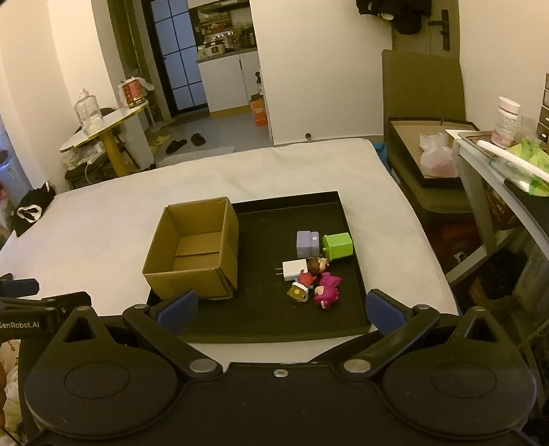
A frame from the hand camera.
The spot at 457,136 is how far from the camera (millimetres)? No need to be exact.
376 mm

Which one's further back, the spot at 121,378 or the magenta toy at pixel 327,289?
the magenta toy at pixel 327,289

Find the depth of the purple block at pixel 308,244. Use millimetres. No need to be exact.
493 mm

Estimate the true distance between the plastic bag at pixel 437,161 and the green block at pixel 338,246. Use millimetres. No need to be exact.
446 mm

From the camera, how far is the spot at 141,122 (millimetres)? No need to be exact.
2876 mm

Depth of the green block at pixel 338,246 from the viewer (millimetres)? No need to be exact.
475 mm

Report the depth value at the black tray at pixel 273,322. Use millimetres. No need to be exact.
424 mm

